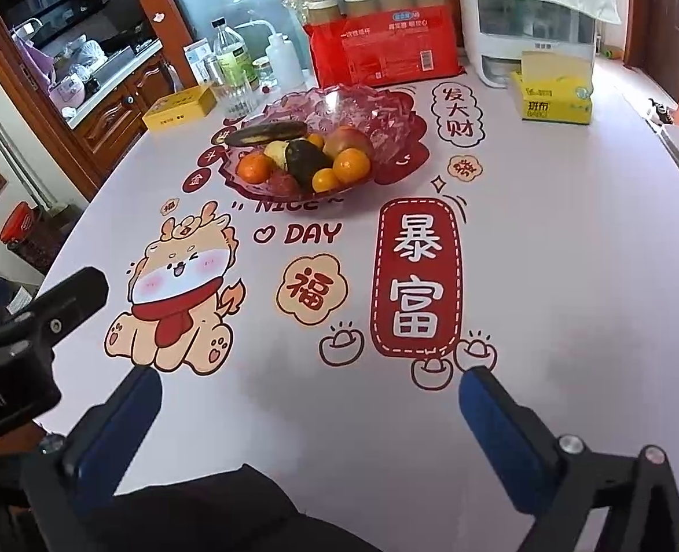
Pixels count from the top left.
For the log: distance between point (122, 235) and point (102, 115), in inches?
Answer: 49.7
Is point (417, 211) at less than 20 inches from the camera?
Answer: Yep.
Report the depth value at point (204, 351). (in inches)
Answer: 14.7
